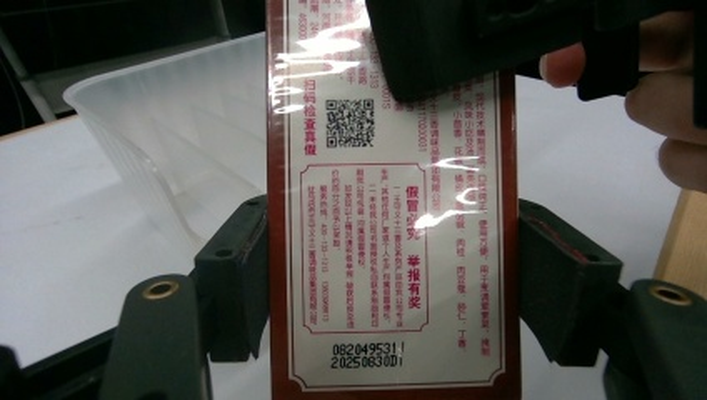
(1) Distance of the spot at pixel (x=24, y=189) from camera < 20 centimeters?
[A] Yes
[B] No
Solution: B
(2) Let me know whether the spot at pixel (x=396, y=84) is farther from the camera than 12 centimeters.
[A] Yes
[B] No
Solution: B
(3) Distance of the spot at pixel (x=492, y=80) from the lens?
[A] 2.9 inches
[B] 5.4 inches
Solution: A
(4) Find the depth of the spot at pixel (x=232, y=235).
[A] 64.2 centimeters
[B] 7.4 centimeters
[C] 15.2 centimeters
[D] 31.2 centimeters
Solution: B
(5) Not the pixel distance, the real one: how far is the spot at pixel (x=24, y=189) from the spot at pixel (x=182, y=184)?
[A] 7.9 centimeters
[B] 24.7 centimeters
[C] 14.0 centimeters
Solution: C
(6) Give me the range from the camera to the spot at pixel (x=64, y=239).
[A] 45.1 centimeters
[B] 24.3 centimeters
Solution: B
